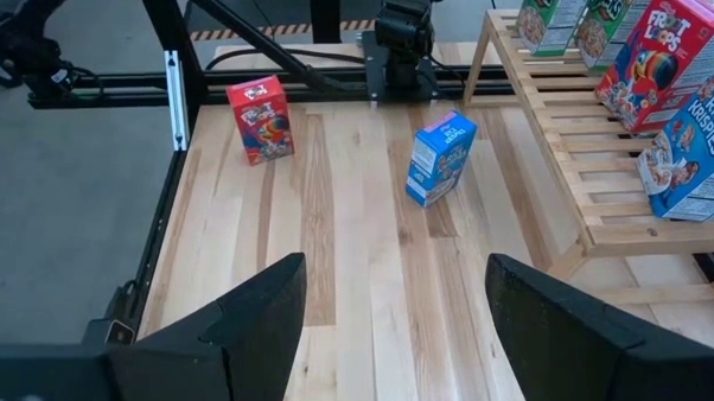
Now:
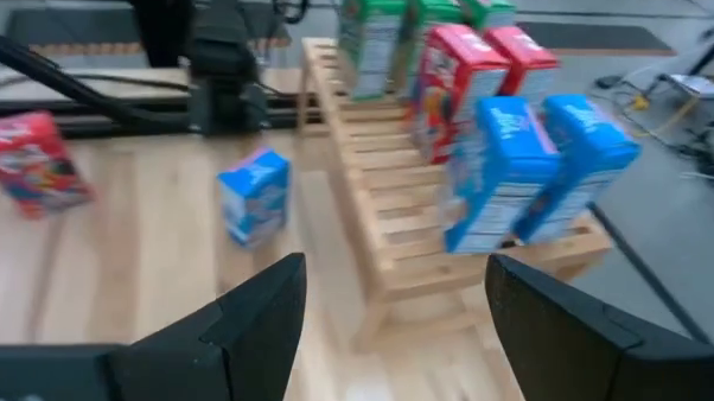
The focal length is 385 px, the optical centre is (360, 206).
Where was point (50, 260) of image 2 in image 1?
[267, 198]
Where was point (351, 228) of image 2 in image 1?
[517, 195]
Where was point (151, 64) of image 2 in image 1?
[316, 41]
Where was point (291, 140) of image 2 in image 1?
[456, 110]
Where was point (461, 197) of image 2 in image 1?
[682, 161]
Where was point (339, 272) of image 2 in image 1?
[507, 234]
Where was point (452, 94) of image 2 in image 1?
[675, 58]
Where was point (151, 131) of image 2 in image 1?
[334, 97]
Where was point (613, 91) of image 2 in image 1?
out of view
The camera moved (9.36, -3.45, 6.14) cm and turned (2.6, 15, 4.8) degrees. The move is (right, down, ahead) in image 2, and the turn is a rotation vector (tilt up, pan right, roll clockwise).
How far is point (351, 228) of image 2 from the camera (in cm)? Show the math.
Same point in image 1: (517, 195)
Lens distortion: small
Without the rotation = (517, 195) rotated by (-2.6, -15, -4.8) degrees = (408, 205)
Parallax in x = 408 - 351 = 57 px
Pixels from centre = 408 - 360 = 48 px
Depth = (focal length · move right - pixels from centre · move ahead) / parallax = (385 · 9.36 - 48 · 6.14) / 57 = (3603.6 - 294.72) / 57 = 3308.88 / 57 = 58.1 cm
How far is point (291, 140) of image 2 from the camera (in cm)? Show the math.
Same point in image 1: (456, 110)
Lens distortion: small
Without the rotation = (456, 110) rotated by (-2.6, -15, -4.8) degrees = (346, 128)
Parallax in x = 346 - 291 = 55 px
Pixels from centre = 346 - 360 = -14 px
Depth = (focal length · move right - pixels from centre · move ahead) / parallax = (385 · 9.36 - (-14) · 6.14) / 55 = (3603.6 - (-85.96)) / 55 = 3689.56 / 55 = 67.1 cm
